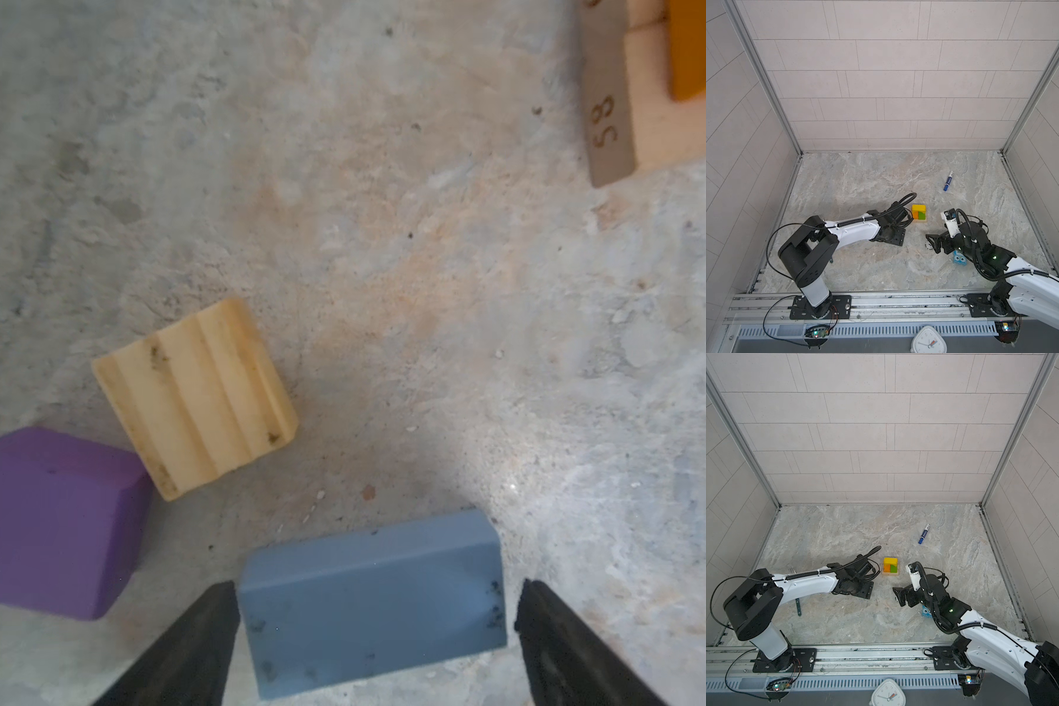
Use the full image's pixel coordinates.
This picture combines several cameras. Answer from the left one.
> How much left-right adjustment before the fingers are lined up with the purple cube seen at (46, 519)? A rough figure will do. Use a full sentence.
With respect to the gripper tips, the lateral displacement of the purple cube seen at (46, 519) is 0.07 metres left.
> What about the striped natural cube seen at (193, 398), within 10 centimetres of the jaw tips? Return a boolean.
true
